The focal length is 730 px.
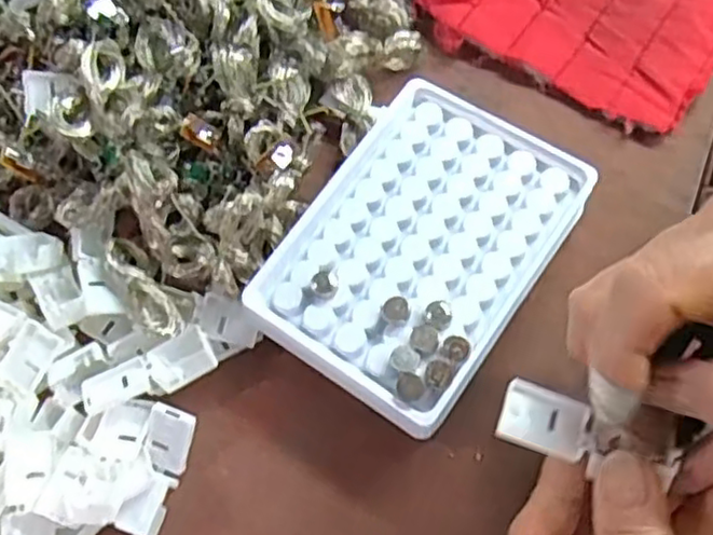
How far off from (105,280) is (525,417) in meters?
0.196

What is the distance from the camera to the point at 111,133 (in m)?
0.322

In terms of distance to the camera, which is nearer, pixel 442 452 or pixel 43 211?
pixel 442 452

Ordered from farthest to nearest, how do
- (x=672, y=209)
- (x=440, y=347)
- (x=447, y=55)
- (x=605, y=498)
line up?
(x=447, y=55), (x=672, y=209), (x=440, y=347), (x=605, y=498)

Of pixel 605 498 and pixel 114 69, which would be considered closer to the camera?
pixel 605 498

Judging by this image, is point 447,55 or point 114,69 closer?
point 114,69

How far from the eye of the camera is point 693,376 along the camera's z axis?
0.677ft

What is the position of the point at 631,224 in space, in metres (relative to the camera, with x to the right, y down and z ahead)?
(0.126, -0.020, 0.333)

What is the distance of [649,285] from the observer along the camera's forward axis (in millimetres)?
193

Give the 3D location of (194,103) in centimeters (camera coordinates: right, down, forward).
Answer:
(-8.0, -8.1, 35.8)

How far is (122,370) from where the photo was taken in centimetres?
31.3

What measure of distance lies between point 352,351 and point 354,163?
0.283 feet

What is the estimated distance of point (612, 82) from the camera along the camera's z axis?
0.356 m

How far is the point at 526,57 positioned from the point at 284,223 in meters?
0.151

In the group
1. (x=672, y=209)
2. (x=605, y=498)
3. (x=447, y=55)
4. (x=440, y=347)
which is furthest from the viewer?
(x=447, y=55)

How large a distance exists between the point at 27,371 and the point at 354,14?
238 mm

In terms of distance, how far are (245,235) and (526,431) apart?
144mm

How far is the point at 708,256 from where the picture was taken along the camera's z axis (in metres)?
0.191

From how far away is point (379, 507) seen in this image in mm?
298

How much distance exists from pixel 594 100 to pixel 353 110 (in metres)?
0.118

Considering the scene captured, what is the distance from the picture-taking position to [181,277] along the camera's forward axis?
0.338 metres

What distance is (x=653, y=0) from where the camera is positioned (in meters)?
0.370

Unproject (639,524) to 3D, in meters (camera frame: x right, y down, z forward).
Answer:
(0.084, 0.076, 0.216)
